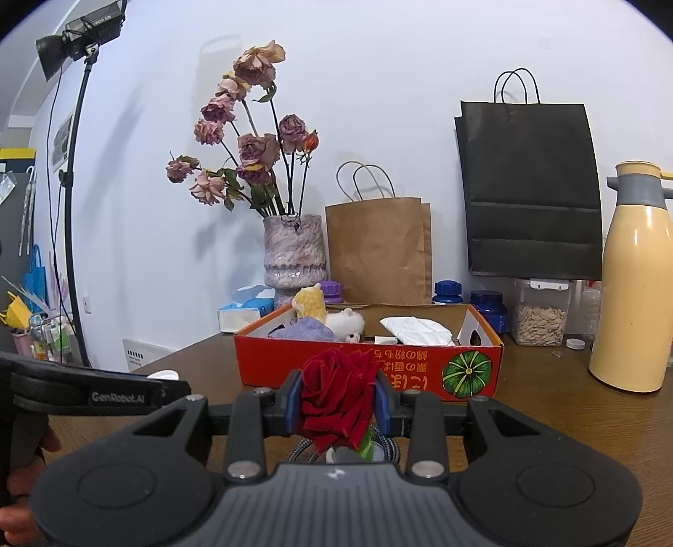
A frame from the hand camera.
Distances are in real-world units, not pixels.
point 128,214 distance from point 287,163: 32.0 inches
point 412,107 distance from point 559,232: 15.6 inches
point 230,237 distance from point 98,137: 40.6 inches
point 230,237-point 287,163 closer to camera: point 287,163
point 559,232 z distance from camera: 16.4 inches
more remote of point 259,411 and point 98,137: point 98,137
